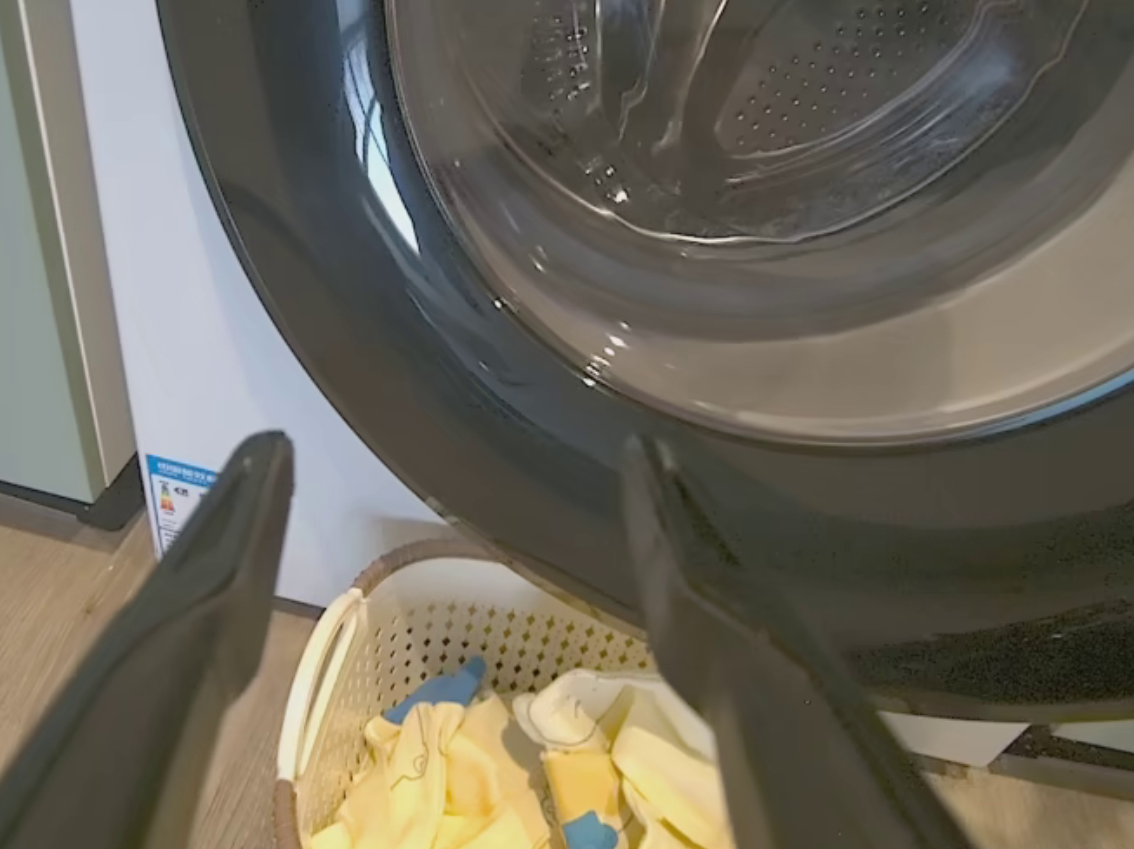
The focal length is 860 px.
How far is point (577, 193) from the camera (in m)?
0.41
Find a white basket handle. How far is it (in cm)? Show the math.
Position in the image: (337, 624)
Edges: (277, 775), (351, 589)
Apparent size = √((351 - 277)² + (775 - 589)²) = 200 px
True size ≈ 10.0 cm
Distance = focal length · true size / apparent size = 860 · 10.0 / 200 = 43.0 cm
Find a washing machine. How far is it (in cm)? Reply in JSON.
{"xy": [902, 117], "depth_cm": 35.9}
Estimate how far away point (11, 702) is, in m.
0.57
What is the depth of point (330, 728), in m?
0.46
